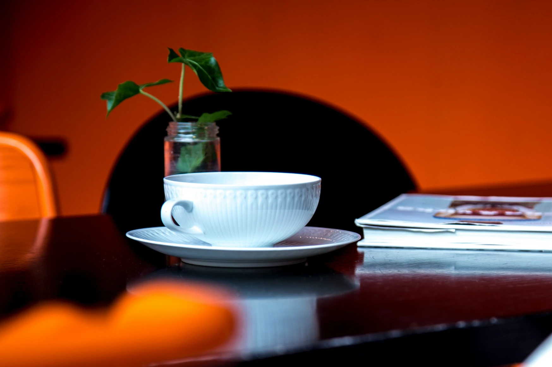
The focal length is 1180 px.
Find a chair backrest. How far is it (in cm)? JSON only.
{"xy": [267, 149], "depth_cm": 135.9}
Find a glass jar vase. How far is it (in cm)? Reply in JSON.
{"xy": [191, 148], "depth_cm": 95.5}
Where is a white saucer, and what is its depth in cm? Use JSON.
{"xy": [244, 255], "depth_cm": 78.9}
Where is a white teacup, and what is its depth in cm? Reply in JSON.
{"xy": [240, 206], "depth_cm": 79.4}
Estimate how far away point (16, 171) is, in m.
1.305
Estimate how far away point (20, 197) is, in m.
1.305
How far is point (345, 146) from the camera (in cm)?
137.0
